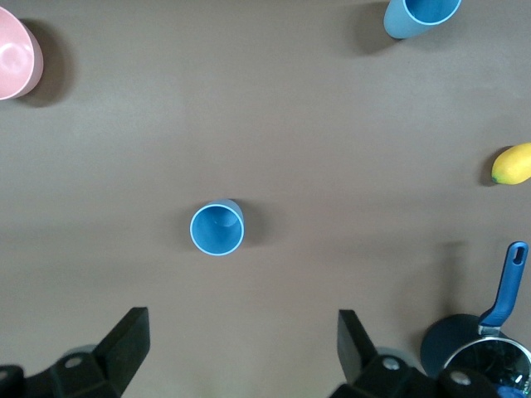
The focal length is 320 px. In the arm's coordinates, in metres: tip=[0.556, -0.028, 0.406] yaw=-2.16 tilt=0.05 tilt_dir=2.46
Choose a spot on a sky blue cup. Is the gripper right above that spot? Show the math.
Sky blue cup: pixel (216, 225)
Where the gripper would land: (260, 196)
Offset right in the picture ≈ -0.076 m
Offset up in the picture ≈ -0.050 m
Picture right, in the arm's axes = (cos(yaw), sin(yaw)) = (cos(-2.16), sin(-2.16)) = (-0.556, -0.831)
Picture up, in the arm's axes = (-sin(yaw), cos(yaw)) = (0.831, -0.556)
Move = offset right · picture right + offset up · picture up = -0.076 · (-0.556, -0.831) + (-0.050) · (0.831, -0.556) = (0.001, 0.091) m
New position = tip + move = (0.556, -0.028) + (0.001, 0.091) = (0.557, 0.063) m
Distance to move = √(0.001² + 0.091²) = 0.091 m
Lined up (within 0.02 m)? 0.091 ≥ 0.02, so no
